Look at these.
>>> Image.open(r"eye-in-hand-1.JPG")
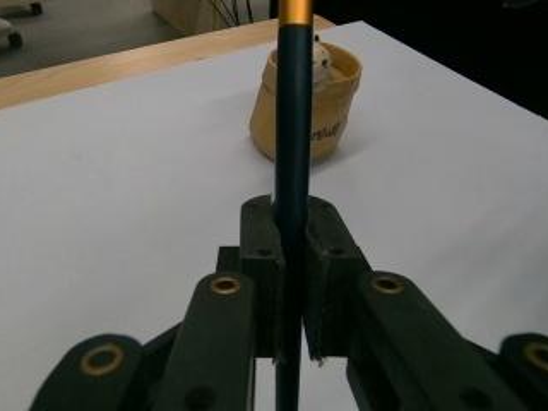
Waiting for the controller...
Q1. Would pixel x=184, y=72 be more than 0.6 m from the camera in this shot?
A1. no

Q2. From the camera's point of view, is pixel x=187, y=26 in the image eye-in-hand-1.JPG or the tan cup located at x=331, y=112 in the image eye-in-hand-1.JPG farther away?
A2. pixel x=187, y=26 in the image eye-in-hand-1.JPG

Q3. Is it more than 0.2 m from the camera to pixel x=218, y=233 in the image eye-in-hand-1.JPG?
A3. yes

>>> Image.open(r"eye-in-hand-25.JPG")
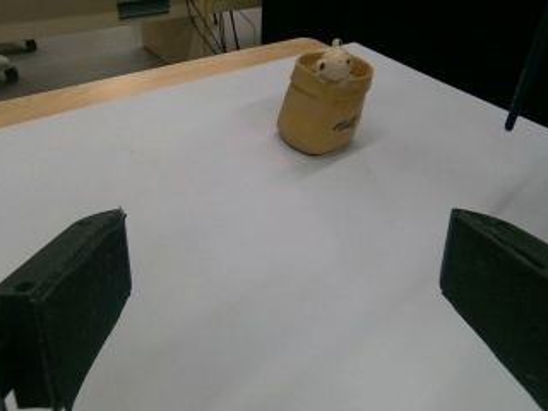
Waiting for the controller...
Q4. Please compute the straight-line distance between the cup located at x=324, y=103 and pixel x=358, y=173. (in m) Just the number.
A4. 0.074

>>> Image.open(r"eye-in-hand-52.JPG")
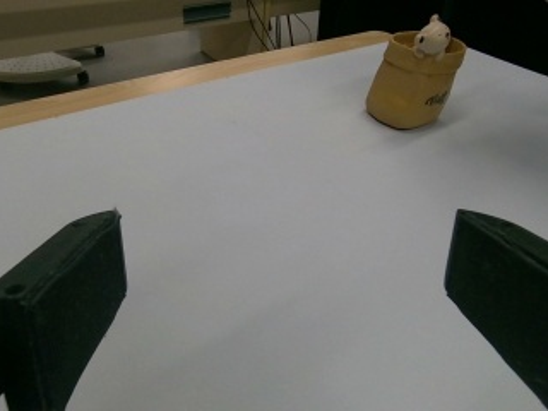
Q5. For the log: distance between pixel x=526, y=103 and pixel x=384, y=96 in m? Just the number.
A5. 0.206

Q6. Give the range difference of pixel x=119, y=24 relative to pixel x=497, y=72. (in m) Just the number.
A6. 0.784

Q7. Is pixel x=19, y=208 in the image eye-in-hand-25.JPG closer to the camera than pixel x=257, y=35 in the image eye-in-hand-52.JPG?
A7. yes

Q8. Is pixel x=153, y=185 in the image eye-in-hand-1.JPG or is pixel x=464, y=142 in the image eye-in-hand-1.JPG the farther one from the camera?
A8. pixel x=464, y=142 in the image eye-in-hand-1.JPG

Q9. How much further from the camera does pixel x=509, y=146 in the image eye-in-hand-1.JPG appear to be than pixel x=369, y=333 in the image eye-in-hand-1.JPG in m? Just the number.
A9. 0.321

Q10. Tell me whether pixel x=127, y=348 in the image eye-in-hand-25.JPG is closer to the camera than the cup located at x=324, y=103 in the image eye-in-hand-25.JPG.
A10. yes

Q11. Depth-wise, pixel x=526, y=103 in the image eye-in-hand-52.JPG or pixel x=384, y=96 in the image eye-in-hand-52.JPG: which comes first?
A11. pixel x=384, y=96 in the image eye-in-hand-52.JPG

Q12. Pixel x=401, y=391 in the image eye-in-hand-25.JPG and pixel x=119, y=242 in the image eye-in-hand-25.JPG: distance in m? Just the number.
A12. 0.191

